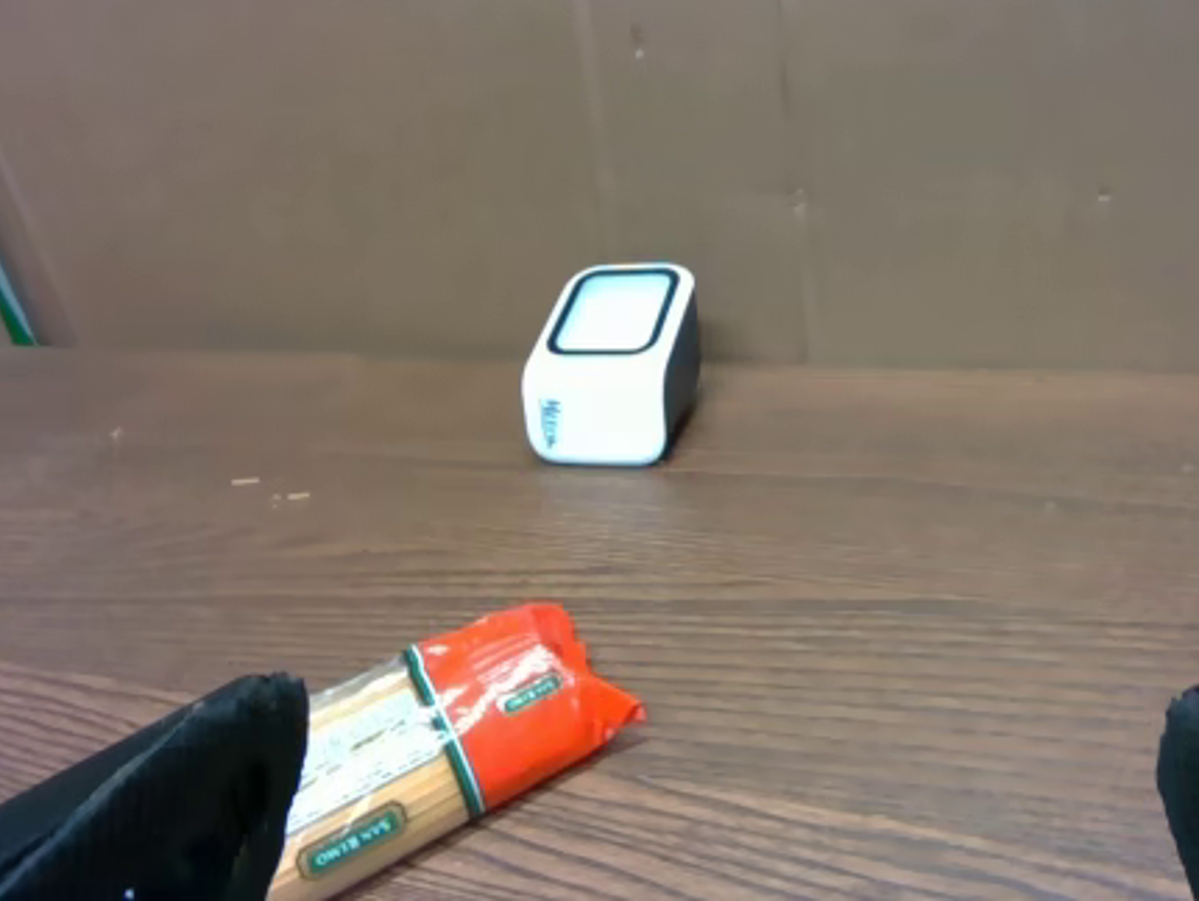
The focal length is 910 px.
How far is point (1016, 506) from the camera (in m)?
0.46
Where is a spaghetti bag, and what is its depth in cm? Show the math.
Position in the image: (483, 709)
Edge pixels: (382, 665), (466, 822)
Size in the image = √((466 - 382)² + (822 - 665)²) = 178 px
Real size ≈ 6.6 cm
Depth = focal length × real size / size in the image = 910 × 6.6 / 178 = 33.7 cm
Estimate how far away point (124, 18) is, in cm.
73.7
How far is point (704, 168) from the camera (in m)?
0.63
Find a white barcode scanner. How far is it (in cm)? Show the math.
Position in the image: (609, 389)
Edge pixels: (528, 364), (698, 364)
Size in the image = 698 - 528 = 170 px
Real size ≈ 10.6 cm
Depth = focal length × real size / size in the image = 910 × 10.6 / 170 = 56.7 cm
